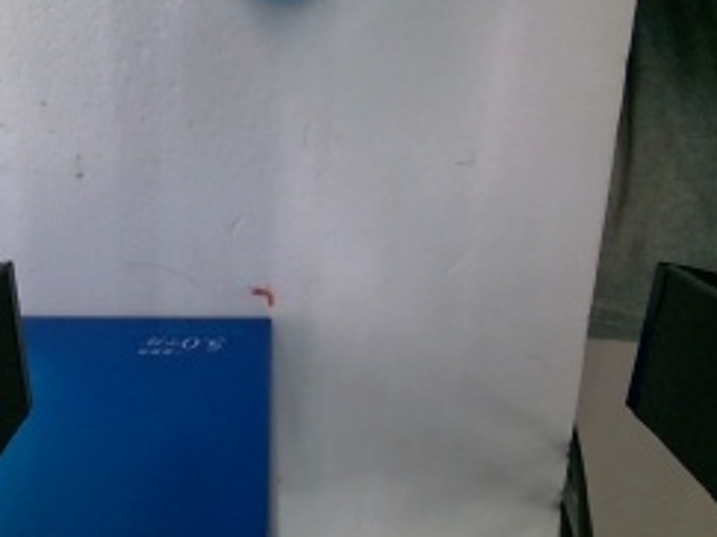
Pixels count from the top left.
1. Give me the depth of the surface at (712, 172). Answer in a sentence.
Looking through the camera, the surface at (712, 172) is about 37.0 centimetres away.
2. Straight-line distance, the surface at (373, 302) to the surface at (553, 116)? Answer in a sentence.
The 3D distance between the surface at (373, 302) and the surface at (553, 116) comes to 10.7 centimetres.
3. camera to the surface at (373, 302) distance pls
Answer in a sentence.
Looking through the camera, the surface at (373, 302) is about 28.8 centimetres away.
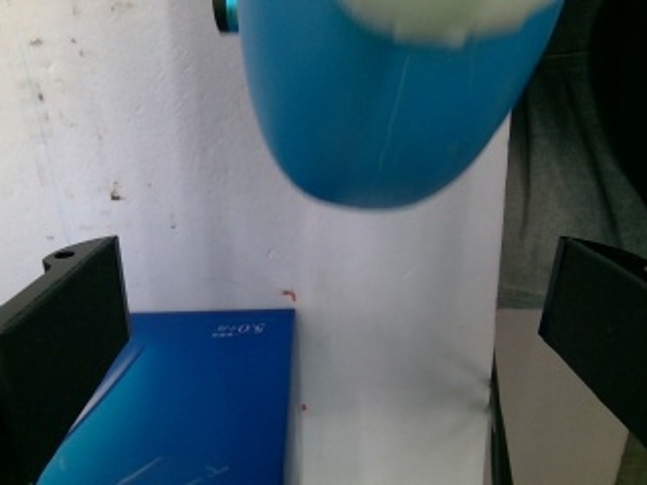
4. Give me the depth of the surface at (375, 407). Answer in a sentence.
Looking through the camera, the surface at (375, 407) is about 34.0 centimetres away.
5. Straight-line distance, the surface at (306, 221) to the surface at (413, 255)? Answer in a sentence.
The 3D distance between the surface at (306, 221) and the surface at (413, 255) comes to 7.7 centimetres.
6. camera to the surface at (413, 255) distance pls
Answer in a sentence.
Looking through the camera, the surface at (413, 255) is about 30.5 centimetres away.
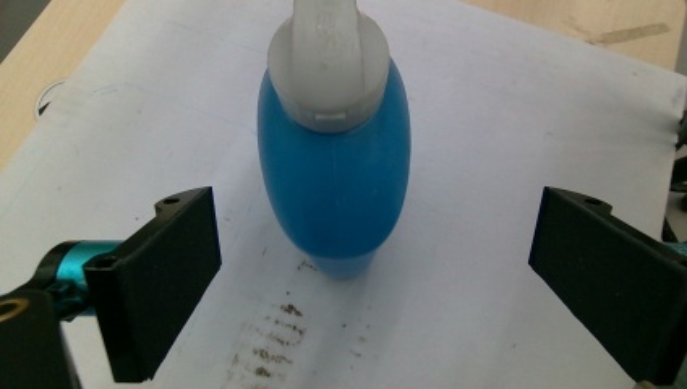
7. Give me the depth of the surface at (384, 161). Answer in a sentence.
Looking through the camera, the surface at (384, 161) is about 10.9 centimetres away.
8. Straight-line distance, the surface at (592, 78) to the surface at (567, 180)? Answer in a sentence.
The 3D distance between the surface at (592, 78) and the surface at (567, 180) comes to 10.2 centimetres.
9. camera to the surface at (666, 318) distance pls
Answer in a sentence.
Looking through the camera, the surface at (666, 318) is about 6.4 centimetres away.
